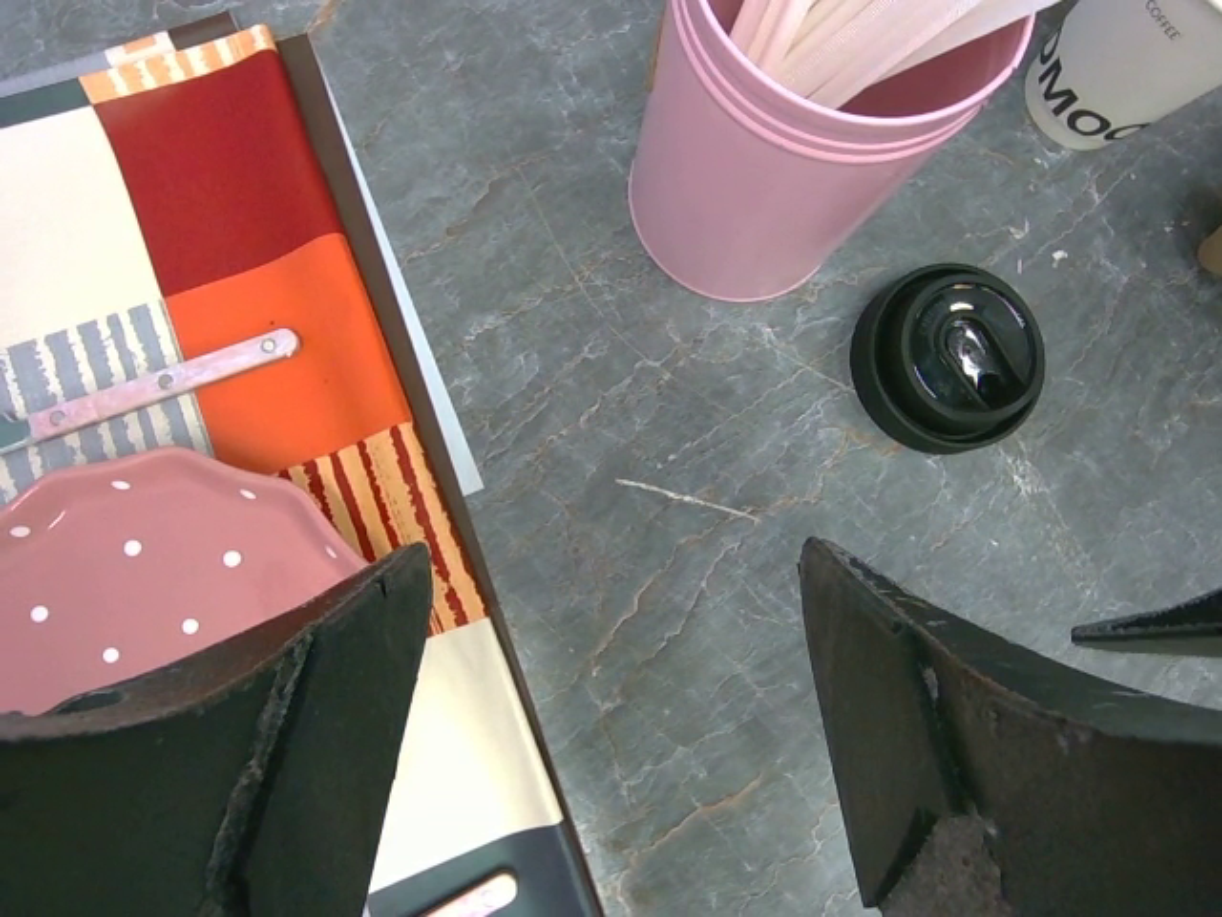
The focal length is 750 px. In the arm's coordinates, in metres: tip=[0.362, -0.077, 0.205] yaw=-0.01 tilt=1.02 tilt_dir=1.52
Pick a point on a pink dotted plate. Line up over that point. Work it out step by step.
Pink dotted plate: pixel (142, 558)
Spot straight below the gripper: (590, 562)
Offset right in the picture ~ -0.190 m
Offset up in the picture ~ 0.001 m
Picture right, in the arm's axes = (cos(yaw), sin(yaw)) = (cos(-0.01), sin(-0.01)) = (1.000, -0.010)
Picture up, in the arm's axes = (-sin(yaw), cos(yaw)) = (0.010, 1.000)
Move = offset right * picture right + offset up * picture up = -0.190 * (1.000, -0.010) + 0.001 * (0.010, 1.000) = (-0.190, 0.003) m
New position = tip + move = (0.362, -0.077) + (-0.190, 0.003) = (0.172, -0.074) m
Distance to move = sqrt((-0.190)**2 + 0.003**2) = 0.190 m
Already lined up (within 0.02 m)? 0.190 >= 0.02, so no
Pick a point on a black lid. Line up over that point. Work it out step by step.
Black lid: pixel (948, 344)
Spot straight below the gripper: (590, 562)
Offset right in the picture ~ 0.161 m
Offset up in the picture ~ 0.098 m
Picture right, in the arm's axes = (cos(yaw), sin(yaw)) = (cos(-0.01), sin(-0.01)) = (1.000, -0.010)
Picture up, in the arm's axes = (-sin(yaw), cos(yaw)) = (0.010, 1.000)
Move = offset right * picture right + offset up * picture up = 0.161 * (1.000, -0.010) + 0.098 * (0.010, 1.000) = (0.162, 0.096) m
New position = tip + move = (0.362, -0.077) + (0.162, 0.096) = (0.524, 0.019) m
Distance to move = sqrt(0.162**2 + 0.096**2) = 0.188 m
Already lined up (within 0.02 m)? 0.188 >= 0.02, so no
